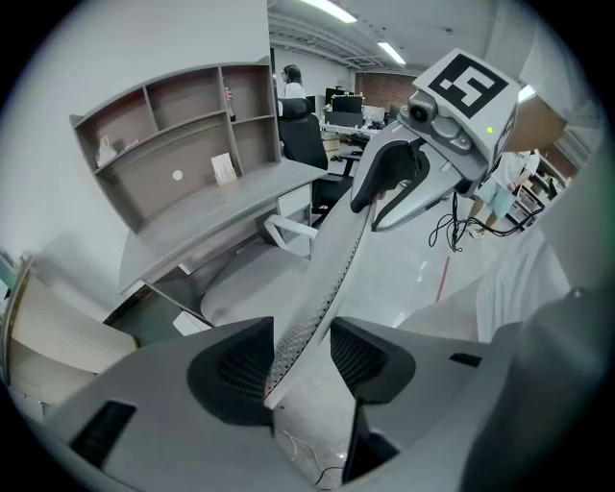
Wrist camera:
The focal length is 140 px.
1. depth of the surface at (183, 253)
0.408 m.
2. Taking depth into account, what's the distance between the surface at (379, 285) and the surface at (366, 362)?
1.124 m.
3. Tell me the distance from the viewpoint to the surface at (381, 259).
1.172 m.
4. Compared with the surface at (429, 218), is the surface at (415, 267) closer to the camera? True or false?
True.
5. closer to camera: the surface at (366, 362) or the surface at (379, 285)?
The surface at (366, 362).
6. please estimate depth for the surface at (436, 267)
1.083 m.
